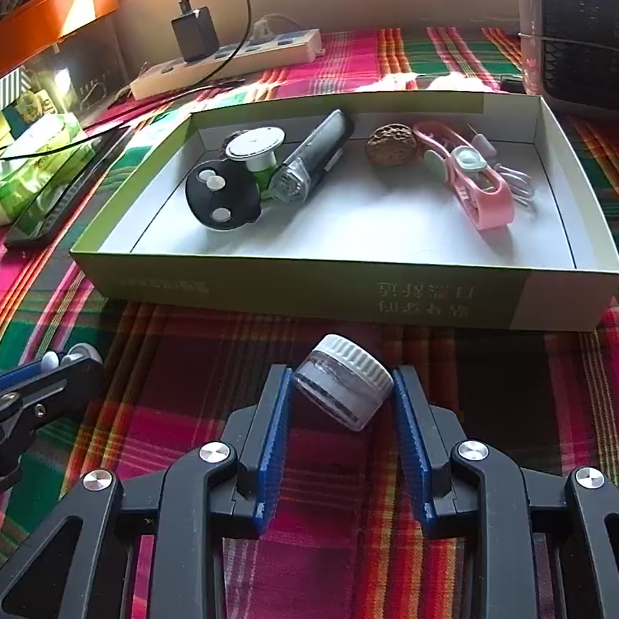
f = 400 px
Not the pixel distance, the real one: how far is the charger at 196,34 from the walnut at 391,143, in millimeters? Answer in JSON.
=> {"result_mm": 361}
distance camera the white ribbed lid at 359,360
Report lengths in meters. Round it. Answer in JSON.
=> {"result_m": 0.11}
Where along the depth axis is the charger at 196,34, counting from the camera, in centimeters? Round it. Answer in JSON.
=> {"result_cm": 40}
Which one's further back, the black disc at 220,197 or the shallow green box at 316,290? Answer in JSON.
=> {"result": "black disc"}
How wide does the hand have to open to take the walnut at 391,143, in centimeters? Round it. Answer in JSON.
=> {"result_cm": 3}
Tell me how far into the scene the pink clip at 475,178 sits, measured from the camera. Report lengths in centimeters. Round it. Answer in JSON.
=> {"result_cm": 18}
